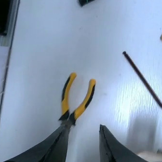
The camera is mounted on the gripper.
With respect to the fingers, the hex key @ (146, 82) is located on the right.
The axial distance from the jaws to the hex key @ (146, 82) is 19.4 centimeters.
